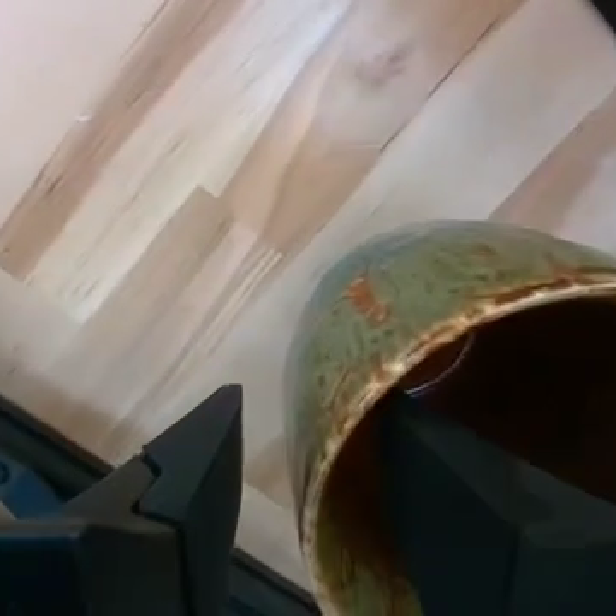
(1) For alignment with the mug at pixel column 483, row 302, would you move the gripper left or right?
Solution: right
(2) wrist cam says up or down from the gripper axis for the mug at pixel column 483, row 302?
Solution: up
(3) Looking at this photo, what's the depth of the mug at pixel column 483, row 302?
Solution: 85 mm
